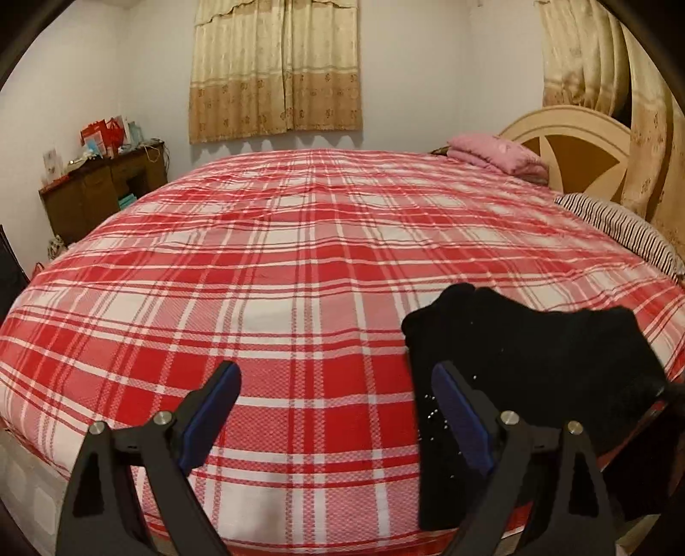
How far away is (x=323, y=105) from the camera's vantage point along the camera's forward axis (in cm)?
182.2

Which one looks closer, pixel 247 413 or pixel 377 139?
pixel 247 413

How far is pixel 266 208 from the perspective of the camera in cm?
45.6

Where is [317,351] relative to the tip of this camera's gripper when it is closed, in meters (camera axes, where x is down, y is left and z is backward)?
(0.014, 0.014, -0.078)

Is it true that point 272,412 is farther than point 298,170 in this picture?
No

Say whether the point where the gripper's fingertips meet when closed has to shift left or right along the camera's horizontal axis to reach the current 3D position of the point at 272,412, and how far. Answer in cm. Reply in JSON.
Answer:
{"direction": "left", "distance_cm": 4.4}

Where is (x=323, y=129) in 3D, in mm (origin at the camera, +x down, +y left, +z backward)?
(-1397, 100, -1949)

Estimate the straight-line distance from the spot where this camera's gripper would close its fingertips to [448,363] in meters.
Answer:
0.06

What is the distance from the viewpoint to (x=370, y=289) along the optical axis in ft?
0.85

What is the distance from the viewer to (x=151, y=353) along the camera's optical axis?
0.19 m

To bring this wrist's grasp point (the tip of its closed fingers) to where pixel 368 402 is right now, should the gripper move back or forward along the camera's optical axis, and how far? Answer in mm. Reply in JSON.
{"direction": "forward", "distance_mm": 46}

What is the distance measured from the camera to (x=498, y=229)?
16.30 inches

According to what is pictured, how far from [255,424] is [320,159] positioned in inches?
40.06

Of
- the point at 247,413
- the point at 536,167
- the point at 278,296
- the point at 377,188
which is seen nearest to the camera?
the point at 247,413

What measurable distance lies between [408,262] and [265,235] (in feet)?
0.66

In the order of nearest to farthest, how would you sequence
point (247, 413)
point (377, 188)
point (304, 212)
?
point (247, 413) → point (304, 212) → point (377, 188)

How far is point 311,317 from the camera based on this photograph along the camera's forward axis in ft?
0.76

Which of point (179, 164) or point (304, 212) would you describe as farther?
point (179, 164)

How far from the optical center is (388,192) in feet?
1.85

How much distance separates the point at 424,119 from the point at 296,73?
1233 millimetres

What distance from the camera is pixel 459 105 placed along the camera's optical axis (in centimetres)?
184.1

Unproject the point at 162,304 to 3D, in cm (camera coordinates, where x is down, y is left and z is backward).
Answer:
(1.3, 18.0, -23.2)

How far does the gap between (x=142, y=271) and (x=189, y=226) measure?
0.15 meters

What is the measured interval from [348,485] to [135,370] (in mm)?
191

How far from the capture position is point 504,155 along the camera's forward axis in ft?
3.29

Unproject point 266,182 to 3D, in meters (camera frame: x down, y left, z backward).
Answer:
(-0.285, 0.180, -0.630)

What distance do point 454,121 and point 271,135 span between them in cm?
172.8
